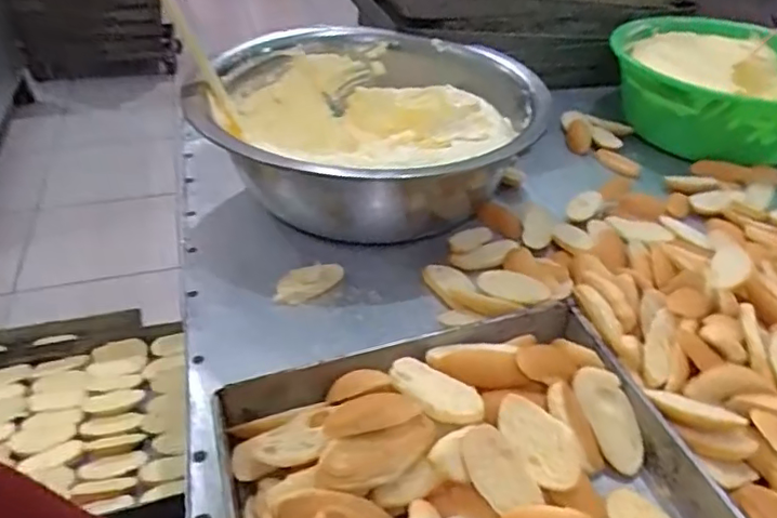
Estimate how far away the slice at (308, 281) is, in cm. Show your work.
Edges: (274, 291), (344, 274)
Physical size ≈ 8.7 cm
Size in pixels = √((344 - 274)² + (291 - 274)²) = 72 px
Focal length ≈ 610 px
Distance = focal length · physical size / size in pixels = 610 · 8.7 / 72 = 73.7 cm
